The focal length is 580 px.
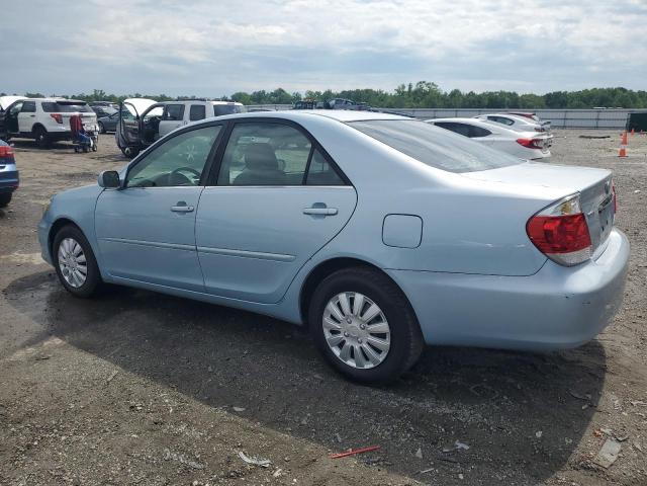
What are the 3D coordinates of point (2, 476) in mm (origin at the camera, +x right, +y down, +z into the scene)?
(-1533, 1113, 2764)

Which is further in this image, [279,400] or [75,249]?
[75,249]

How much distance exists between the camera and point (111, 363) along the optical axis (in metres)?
3.96

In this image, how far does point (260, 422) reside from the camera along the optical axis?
10.6ft

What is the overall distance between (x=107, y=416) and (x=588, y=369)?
2.99 meters

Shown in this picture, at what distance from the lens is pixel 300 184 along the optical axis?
12.2 feet

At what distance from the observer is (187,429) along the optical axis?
315 cm

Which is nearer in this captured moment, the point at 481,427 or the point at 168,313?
the point at 481,427

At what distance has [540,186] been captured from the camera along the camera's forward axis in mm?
3117

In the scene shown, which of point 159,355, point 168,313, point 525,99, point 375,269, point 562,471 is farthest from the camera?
point 525,99

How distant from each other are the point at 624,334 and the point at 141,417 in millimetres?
3438

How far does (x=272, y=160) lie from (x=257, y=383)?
1.49 meters

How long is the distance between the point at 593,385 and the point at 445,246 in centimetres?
139

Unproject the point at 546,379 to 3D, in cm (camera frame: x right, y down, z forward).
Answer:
(140, 85, 362)

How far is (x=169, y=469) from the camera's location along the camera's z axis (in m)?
2.81

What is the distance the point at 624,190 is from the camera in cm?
1128

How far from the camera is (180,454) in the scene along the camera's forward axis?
115 inches

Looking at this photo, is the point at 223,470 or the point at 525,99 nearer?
the point at 223,470

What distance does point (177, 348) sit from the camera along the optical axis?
4191mm

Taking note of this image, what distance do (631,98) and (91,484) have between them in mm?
73619

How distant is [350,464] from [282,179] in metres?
1.85

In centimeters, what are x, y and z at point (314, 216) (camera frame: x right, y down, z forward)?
(-5, -16, 356)

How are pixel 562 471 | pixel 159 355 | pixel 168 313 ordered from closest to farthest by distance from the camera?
pixel 562 471 → pixel 159 355 → pixel 168 313
